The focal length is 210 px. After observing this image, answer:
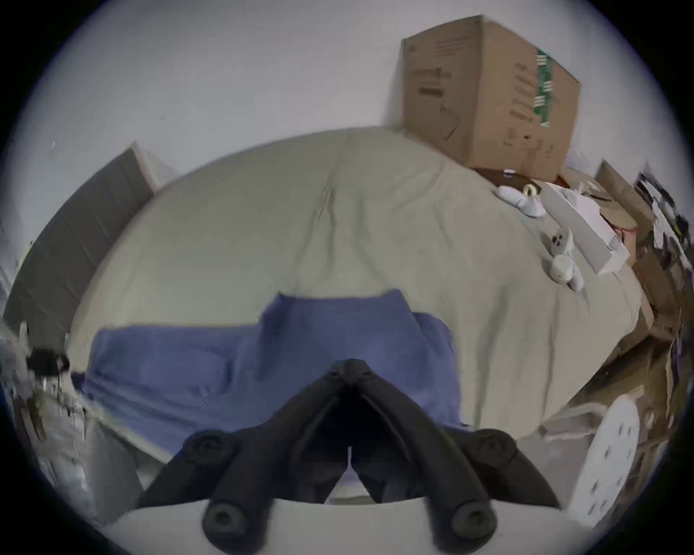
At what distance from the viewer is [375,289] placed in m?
0.255

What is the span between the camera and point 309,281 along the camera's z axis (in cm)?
27.3

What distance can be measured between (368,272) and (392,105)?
3.307ft

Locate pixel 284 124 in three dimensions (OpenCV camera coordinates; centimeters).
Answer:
(-30.4, -75.3, 79.3)

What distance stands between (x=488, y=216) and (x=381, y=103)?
0.856 meters

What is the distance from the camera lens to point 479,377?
172 millimetres

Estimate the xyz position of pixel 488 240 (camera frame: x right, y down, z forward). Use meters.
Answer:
(0.243, -0.064, 0.295)

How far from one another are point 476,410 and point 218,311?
0.344 metres

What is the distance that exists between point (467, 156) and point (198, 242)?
0.748 meters

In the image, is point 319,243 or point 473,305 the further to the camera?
point 319,243

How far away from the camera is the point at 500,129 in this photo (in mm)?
381

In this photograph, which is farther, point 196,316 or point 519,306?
point 196,316

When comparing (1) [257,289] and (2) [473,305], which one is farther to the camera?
(1) [257,289]

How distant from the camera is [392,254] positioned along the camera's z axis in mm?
289

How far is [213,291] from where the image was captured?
0.281 metres

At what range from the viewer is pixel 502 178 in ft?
1.487

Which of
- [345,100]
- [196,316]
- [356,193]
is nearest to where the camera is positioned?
[196,316]

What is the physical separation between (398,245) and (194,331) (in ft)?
1.067

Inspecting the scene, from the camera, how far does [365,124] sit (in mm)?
848

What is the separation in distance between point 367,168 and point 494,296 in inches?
16.84

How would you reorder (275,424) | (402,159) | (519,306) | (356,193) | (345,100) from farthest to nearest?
(345,100), (402,159), (356,193), (519,306), (275,424)

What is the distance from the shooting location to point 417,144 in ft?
2.057

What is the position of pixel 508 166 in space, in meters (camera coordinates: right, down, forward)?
(0.532, -0.369, 0.472)
